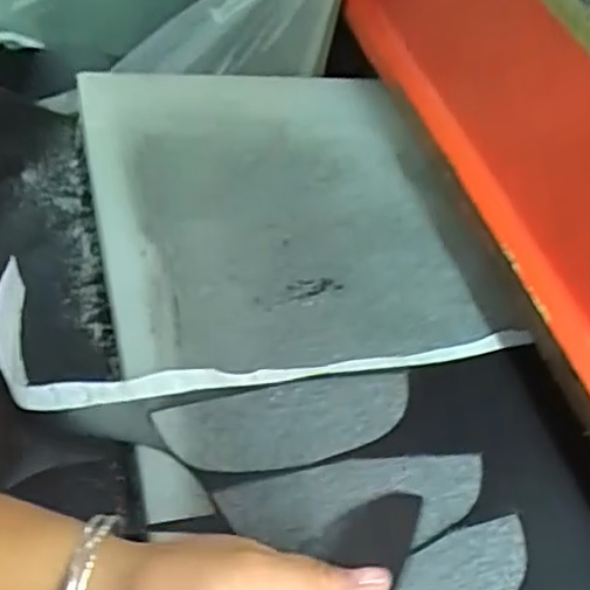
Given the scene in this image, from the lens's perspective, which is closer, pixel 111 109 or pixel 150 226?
pixel 150 226

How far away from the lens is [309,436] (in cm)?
49.3

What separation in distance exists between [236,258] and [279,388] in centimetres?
12.6

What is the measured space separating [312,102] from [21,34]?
335 mm

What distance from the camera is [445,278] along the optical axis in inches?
24.72

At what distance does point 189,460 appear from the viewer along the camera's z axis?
0.465 metres

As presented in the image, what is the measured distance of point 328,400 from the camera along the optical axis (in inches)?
20.34

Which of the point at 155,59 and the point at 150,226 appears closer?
the point at 150,226

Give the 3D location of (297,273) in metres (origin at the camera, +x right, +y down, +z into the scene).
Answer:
(0.002, -0.016, 0.587)

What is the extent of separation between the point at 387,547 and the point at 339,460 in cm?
13.9

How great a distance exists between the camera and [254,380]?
0.510 metres

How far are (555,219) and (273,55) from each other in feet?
1.222

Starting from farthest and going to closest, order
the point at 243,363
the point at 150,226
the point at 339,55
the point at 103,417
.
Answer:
the point at 339,55, the point at 150,226, the point at 243,363, the point at 103,417

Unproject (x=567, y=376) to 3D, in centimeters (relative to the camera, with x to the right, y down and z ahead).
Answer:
(18.2, 5.5, 49.2)

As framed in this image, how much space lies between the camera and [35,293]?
1.881 ft

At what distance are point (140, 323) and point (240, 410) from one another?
9.7cm

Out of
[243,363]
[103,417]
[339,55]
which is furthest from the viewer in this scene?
[339,55]

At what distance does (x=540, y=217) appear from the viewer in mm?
512

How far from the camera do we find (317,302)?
0.574 m

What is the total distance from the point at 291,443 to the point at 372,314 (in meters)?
0.138

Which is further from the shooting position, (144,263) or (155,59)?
(155,59)

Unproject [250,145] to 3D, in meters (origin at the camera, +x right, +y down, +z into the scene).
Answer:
(-0.039, -0.131, 0.668)

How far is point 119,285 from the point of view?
0.546 meters
